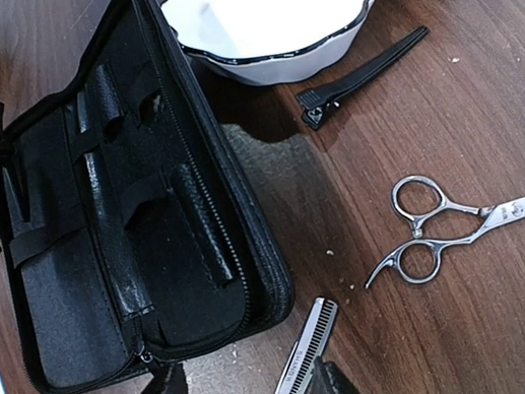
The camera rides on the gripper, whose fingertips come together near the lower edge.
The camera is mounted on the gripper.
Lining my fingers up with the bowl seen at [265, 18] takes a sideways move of 0.013 m to the right.
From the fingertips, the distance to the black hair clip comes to 0.139 m.
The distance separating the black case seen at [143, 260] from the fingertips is 0.108 m.
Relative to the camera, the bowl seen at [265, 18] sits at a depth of 0.214 m.
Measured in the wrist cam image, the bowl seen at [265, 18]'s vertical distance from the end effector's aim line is 0.111 m up.
